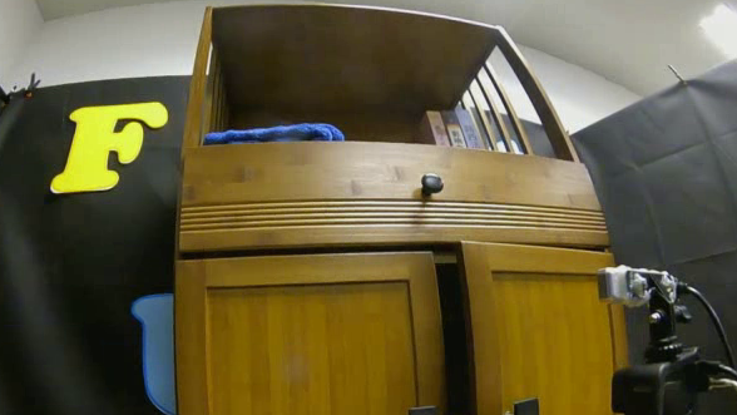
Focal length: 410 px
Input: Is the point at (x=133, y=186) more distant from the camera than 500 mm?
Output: Yes.
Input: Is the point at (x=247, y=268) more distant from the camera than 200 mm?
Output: Yes.
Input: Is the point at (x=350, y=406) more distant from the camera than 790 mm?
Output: No.
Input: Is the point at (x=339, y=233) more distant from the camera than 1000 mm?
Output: No.
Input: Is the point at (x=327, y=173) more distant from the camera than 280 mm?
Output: Yes.
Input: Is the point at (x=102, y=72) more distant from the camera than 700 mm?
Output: Yes.
